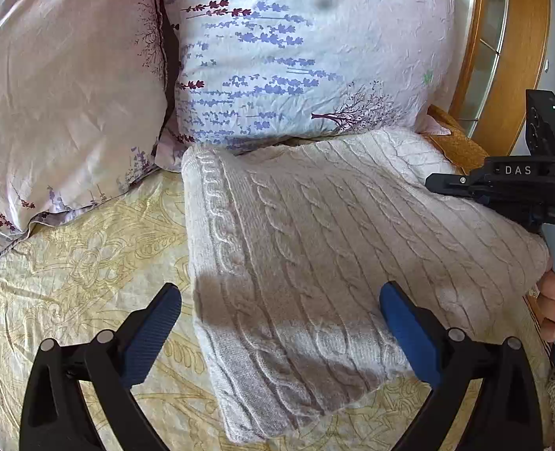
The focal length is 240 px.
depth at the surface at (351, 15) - 16.3 cm
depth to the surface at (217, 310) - 10.3 cm
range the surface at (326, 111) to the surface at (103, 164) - 24.5 cm
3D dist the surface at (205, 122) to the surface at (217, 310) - 20.5 cm
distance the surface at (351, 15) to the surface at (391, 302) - 25.1 cm
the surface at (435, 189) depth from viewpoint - 17.4 cm
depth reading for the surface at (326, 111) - 24.9 cm
